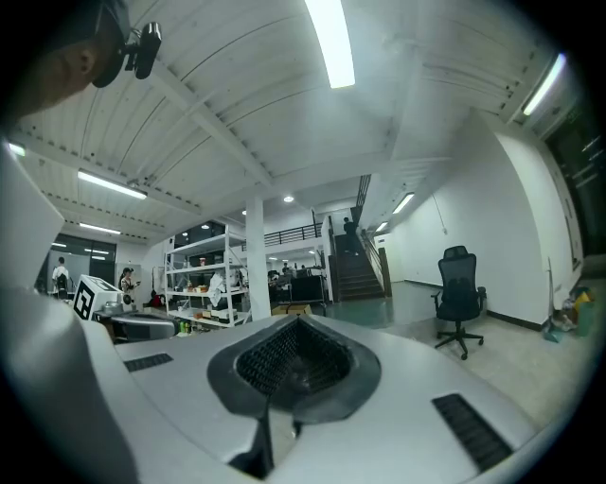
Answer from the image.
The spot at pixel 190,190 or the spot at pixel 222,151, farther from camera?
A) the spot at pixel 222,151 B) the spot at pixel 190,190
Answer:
B) the spot at pixel 190,190
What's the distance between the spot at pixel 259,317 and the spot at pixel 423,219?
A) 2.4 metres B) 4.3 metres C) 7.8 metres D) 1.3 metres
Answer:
B) 4.3 metres
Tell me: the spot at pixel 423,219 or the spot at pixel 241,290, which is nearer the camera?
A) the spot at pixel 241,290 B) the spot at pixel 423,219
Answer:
A) the spot at pixel 241,290
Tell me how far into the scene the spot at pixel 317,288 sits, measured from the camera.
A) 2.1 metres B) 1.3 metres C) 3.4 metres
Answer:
C) 3.4 metres
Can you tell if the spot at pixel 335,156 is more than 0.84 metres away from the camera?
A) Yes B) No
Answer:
A) Yes
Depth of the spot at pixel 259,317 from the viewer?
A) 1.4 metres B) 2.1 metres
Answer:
B) 2.1 metres
